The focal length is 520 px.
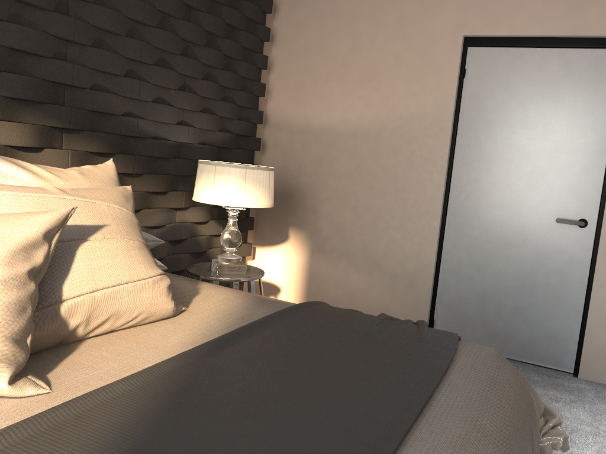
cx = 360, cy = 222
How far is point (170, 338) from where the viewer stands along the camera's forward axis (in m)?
1.51

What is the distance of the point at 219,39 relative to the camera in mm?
3334

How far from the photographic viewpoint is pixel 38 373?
1201 mm

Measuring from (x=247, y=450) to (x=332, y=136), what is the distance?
305 centimetres

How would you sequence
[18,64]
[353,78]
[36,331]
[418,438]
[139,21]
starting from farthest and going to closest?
[353,78]
[139,21]
[18,64]
[36,331]
[418,438]

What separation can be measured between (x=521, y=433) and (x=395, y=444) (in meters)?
0.53

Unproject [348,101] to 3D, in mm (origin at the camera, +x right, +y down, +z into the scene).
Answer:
(-81, -872, 3764)

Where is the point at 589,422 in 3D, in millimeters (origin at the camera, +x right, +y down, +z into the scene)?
(1170, 1025, 2658)

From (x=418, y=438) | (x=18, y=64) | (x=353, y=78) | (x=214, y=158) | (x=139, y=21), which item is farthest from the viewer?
(x=353, y=78)

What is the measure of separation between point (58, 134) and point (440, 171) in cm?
224

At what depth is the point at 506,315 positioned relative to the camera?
3.47m

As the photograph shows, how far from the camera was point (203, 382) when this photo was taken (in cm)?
120

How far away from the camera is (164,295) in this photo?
5.22 feet

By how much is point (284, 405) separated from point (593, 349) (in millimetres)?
2656

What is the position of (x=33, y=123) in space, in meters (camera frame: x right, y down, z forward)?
(-1.43, -0.43, 2.28)

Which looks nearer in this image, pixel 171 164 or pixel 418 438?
pixel 418 438

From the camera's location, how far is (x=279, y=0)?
12.9 feet

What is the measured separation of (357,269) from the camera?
381 centimetres

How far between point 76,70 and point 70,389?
178cm

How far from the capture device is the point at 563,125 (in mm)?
3265

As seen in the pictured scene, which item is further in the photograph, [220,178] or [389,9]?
[389,9]

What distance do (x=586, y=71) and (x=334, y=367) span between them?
267 cm

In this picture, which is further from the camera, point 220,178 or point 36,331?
point 220,178
